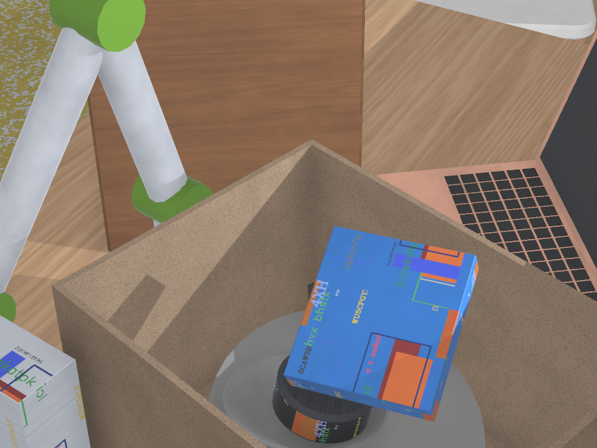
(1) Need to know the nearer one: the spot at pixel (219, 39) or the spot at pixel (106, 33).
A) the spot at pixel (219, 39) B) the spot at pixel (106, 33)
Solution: B) the spot at pixel (106, 33)
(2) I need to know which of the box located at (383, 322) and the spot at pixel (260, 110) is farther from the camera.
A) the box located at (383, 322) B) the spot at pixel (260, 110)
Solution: B) the spot at pixel (260, 110)
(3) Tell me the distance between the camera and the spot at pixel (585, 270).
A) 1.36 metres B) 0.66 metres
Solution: A) 1.36 metres
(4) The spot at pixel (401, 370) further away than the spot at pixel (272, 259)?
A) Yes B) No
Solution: B) No
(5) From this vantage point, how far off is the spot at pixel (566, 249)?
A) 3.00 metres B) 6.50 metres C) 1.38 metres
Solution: C) 1.38 metres
